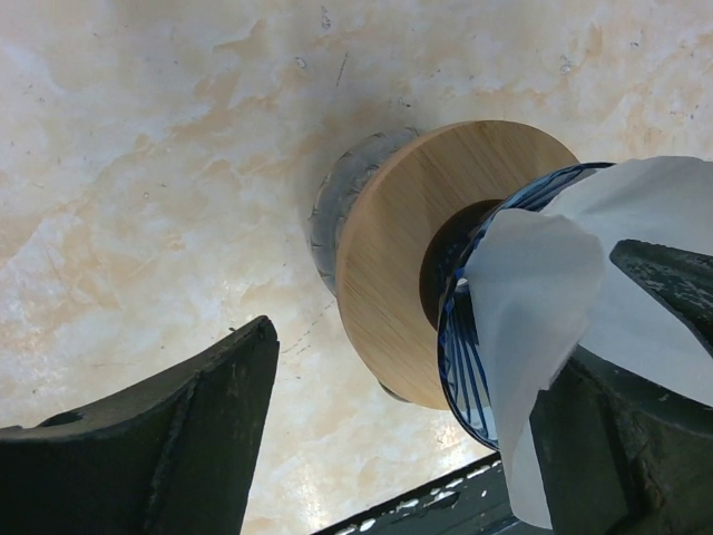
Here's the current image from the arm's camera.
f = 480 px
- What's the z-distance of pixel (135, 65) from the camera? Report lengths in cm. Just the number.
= 23.1
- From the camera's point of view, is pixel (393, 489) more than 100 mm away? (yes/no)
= Yes
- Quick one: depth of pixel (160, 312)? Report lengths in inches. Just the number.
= 10.4
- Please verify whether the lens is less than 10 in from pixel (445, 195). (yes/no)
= Yes
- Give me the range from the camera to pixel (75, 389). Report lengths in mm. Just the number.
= 262
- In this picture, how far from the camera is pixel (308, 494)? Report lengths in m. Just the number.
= 0.322
